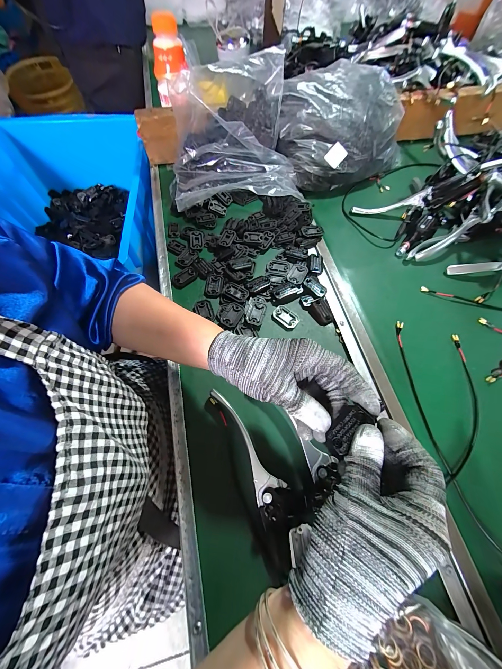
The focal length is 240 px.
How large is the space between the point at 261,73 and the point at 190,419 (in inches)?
22.96

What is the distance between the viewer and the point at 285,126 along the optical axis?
470mm

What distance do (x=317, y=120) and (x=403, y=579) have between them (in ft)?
2.065

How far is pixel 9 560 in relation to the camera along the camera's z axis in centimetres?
13.5

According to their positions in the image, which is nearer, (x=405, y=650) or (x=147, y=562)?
(x=405, y=650)

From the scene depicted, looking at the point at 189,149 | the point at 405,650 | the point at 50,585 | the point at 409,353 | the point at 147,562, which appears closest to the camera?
the point at 50,585

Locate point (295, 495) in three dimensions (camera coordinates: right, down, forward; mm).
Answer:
(49, 180, 273)

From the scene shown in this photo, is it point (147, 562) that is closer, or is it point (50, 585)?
point (50, 585)

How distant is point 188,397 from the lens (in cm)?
33.3

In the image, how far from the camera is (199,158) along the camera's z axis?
47.5 centimetres

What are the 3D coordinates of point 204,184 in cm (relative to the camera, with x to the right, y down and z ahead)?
(-8.3, -27.0, 44.0)

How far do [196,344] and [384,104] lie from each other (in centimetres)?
60.7

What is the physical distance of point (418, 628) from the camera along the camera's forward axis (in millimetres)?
232

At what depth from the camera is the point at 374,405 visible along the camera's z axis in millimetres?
208

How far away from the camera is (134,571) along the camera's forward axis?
0.920ft

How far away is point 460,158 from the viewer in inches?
18.90

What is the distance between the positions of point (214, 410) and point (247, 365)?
142 mm

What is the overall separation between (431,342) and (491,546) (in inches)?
9.82

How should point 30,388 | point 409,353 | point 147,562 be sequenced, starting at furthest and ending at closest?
point 409,353 > point 147,562 > point 30,388

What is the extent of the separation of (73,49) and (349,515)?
1.238m

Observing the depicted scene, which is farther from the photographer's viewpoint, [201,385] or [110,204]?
[110,204]

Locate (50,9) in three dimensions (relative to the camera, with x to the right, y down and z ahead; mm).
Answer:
(-532, -864, 648)

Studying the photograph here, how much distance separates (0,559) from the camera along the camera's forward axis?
13.3 centimetres
